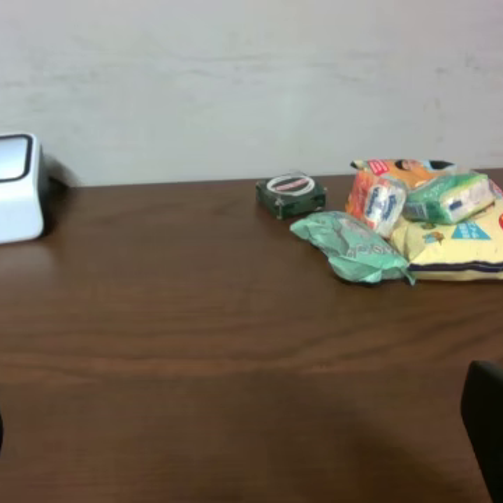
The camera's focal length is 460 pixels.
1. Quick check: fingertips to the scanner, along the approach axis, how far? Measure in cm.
36.6 centimetres.
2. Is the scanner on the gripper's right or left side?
Left.
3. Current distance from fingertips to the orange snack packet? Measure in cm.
37.7 centimetres.
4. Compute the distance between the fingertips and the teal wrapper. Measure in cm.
33.1 centimetres.
